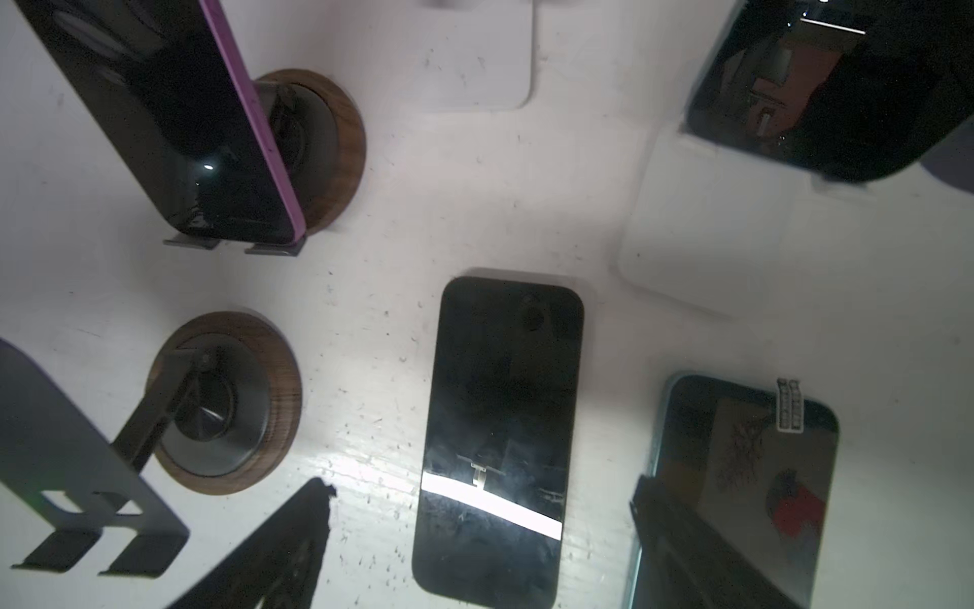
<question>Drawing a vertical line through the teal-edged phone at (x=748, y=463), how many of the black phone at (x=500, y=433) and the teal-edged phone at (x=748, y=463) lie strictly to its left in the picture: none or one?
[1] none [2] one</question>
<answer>2</answer>
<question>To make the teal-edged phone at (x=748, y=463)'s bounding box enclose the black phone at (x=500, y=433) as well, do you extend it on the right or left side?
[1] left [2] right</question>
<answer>1</answer>
